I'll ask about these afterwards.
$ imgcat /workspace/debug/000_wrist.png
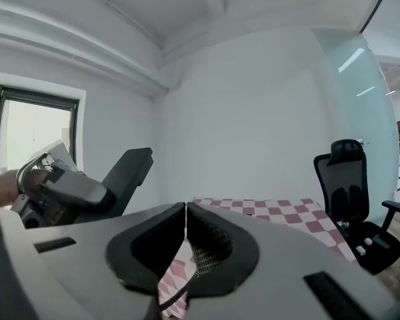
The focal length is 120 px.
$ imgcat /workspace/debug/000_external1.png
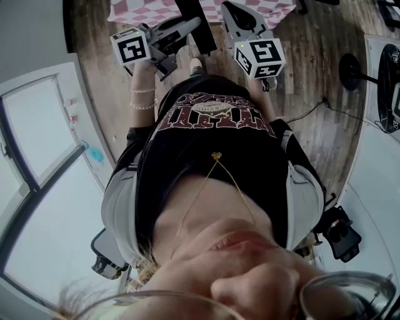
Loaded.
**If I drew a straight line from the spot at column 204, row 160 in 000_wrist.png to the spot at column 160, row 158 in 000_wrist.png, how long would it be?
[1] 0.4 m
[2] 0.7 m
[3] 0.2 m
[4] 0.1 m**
[2]

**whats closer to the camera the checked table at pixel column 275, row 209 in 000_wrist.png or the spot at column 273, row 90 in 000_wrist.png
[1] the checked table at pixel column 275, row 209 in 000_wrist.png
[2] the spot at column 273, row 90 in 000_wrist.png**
[1]

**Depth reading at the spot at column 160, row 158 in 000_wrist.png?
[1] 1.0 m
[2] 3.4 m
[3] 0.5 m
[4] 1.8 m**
[4]

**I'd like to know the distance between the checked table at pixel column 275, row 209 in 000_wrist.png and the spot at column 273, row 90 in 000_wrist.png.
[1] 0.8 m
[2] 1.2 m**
[2]

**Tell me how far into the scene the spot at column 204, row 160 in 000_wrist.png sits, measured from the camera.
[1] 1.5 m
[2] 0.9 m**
[1]

